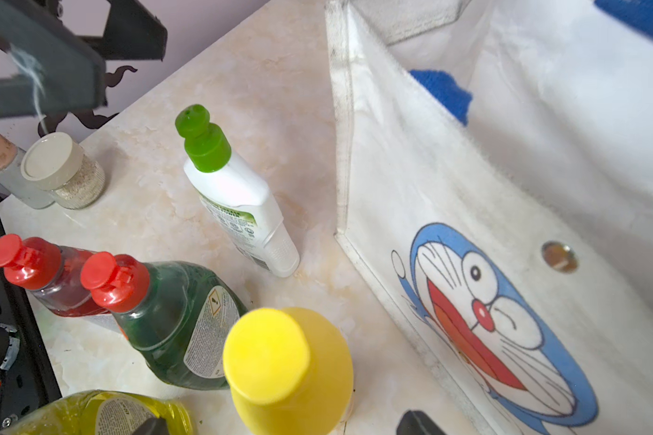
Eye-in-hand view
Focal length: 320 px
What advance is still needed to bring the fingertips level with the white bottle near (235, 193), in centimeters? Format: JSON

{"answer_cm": 17.7}

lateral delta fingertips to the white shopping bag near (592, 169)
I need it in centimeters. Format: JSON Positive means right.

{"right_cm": 20.7}

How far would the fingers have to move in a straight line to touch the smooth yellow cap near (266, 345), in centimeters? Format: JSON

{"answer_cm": 2.5}

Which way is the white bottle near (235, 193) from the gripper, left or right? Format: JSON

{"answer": "left"}

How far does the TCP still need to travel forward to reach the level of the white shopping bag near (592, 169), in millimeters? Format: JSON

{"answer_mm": 154}

